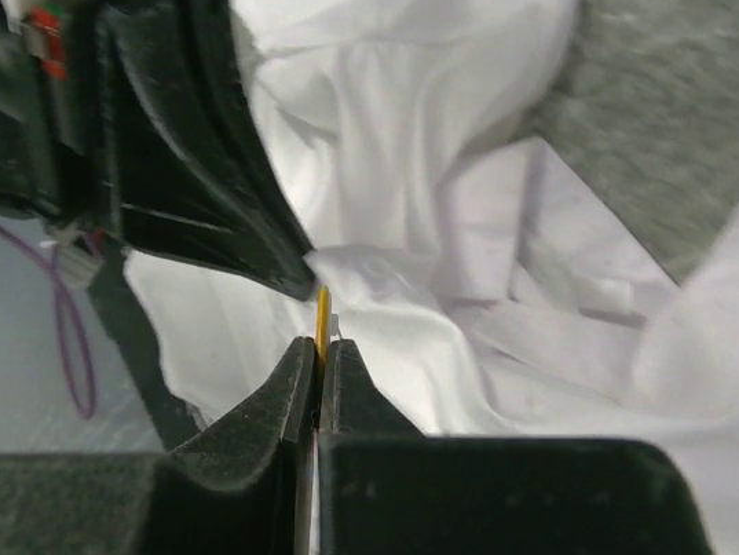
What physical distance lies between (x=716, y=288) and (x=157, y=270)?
400mm

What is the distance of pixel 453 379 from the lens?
212mm

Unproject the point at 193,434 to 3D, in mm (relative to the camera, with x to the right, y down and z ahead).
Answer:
(-135, 120, 451)

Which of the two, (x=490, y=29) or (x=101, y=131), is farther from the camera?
(x=490, y=29)

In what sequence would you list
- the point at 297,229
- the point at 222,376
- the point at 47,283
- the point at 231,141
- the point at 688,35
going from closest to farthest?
the point at 231,141 < the point at 297,229 < the point at 688,35 < the point at 222,376 < the point at 47,283

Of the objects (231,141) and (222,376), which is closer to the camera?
(231,141)

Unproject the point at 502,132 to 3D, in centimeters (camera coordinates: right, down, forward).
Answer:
(7.4, -8.1, 33.7)

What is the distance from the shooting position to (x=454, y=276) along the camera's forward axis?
1.032ft

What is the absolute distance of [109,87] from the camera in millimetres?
179

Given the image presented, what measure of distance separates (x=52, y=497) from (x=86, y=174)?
212 millimetres

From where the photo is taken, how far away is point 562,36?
321 mm

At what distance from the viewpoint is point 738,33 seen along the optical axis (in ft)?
0.95

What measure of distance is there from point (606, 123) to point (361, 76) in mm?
132

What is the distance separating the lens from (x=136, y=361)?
503 mm

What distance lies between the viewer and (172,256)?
236 millimetres

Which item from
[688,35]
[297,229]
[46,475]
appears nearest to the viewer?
[46,475]

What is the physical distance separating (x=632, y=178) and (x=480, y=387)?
0.17 m

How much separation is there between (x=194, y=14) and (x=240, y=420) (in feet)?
0.47

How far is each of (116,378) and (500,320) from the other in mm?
363

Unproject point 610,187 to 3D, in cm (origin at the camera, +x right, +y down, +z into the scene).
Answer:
(12.4, -4.6, 31.2)

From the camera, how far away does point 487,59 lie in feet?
1.01

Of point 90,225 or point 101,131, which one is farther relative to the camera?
point 90,225

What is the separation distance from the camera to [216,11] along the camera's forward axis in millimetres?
191
